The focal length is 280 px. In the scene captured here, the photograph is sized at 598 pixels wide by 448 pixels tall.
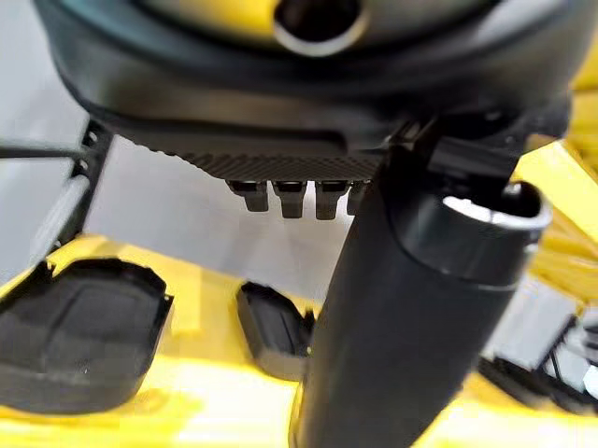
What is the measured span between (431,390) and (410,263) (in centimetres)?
3.3

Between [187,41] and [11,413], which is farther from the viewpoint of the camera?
[11,413]

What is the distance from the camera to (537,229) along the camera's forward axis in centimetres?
5.2

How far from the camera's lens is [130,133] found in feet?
0.194

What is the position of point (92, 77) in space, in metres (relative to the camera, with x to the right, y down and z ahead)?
(-0.039, -0.028, 0.049)

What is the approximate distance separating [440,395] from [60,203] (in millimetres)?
650

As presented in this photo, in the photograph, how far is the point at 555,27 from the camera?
0.133ft

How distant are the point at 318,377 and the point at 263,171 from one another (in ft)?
0.204

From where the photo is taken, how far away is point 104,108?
0.054 metres

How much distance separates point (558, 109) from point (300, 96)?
46mm

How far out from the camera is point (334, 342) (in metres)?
0.075

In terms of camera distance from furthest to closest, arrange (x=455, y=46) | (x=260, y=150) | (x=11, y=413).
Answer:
(x=11, y=413), (x=260, y=150), (x=455, y=46)

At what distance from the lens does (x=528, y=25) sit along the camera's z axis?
41 millimetres

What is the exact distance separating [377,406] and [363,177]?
0.062 metres

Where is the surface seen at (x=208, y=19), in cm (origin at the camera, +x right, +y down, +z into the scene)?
(-1.6, -3.3, 4.2)

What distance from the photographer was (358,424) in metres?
0.075

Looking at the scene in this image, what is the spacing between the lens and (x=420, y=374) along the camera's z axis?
0.065 m

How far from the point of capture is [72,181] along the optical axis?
0.529m

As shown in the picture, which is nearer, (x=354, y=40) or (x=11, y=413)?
(x=354, y=40)

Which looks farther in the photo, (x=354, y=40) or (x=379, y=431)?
(x=379, y=431)

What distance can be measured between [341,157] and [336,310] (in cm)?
3.9

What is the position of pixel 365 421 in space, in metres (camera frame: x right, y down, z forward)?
(0.014, 0.048, 0.074)

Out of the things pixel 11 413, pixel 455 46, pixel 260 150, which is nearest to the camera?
pixel 455 46
